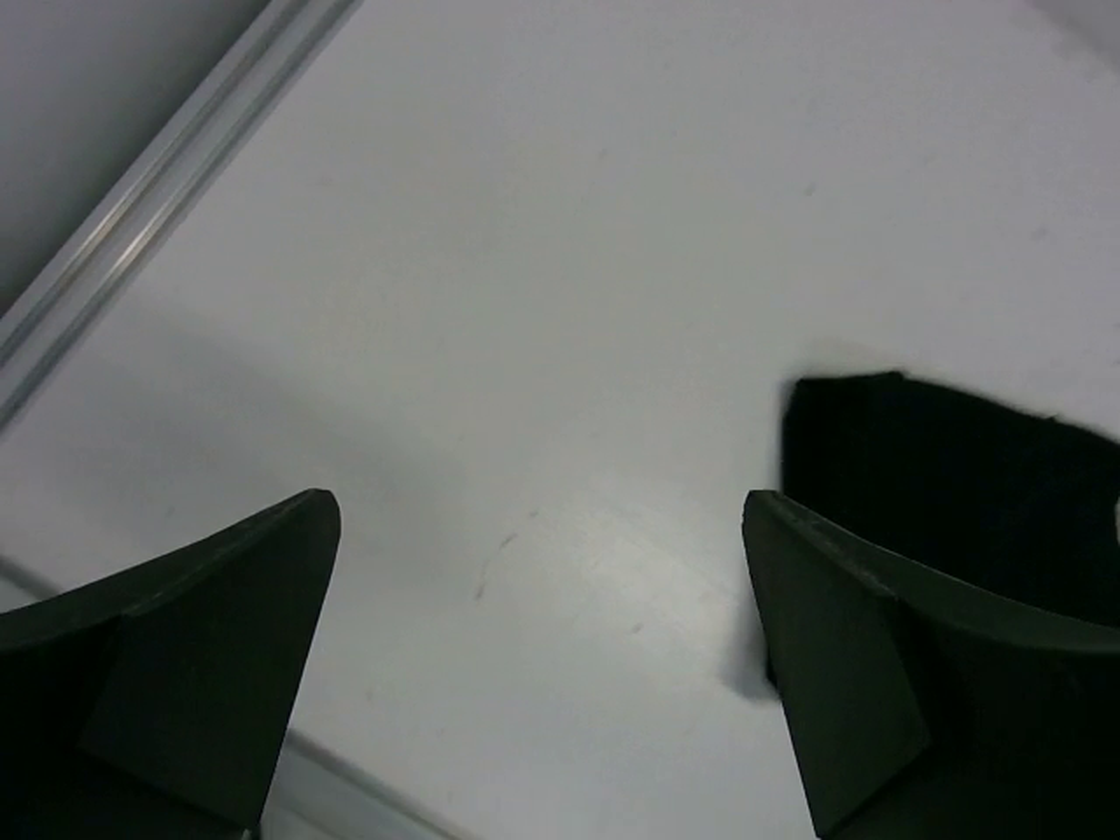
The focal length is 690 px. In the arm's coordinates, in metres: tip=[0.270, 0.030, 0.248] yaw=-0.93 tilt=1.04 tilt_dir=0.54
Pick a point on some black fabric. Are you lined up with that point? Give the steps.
Black fabric: at (993, 494)
Going straight down, the gripper lands at: (482, 519)
Error right in the image: about 0.329 m
Error up in the image: about 0.013 m
Image right, in the arm's axes = (cos(yaw), sin(yaw)) = (cos(-0.93), sin(-0.93)) = (0.598, -0.802)
Image up, in the arm's axes = (-sin(yaw), cos(yaw)) = (0.802, 0.598)
Move = error right * image right + error up * image up = 0.329 * (0.598, -0.802) + 0.013 * (0.802, 0.598) = (0.207, -0.256) m
Target = tip + move = (0.270, 0.030) + (0.207, -0.256) = (0.477, -0.226) m
Length of the move = sqrt(0.207^2 + (-0.256)^2) = 0.329 m
Lined up (within 0.02 m)? 0.329 >= 0.02, so no
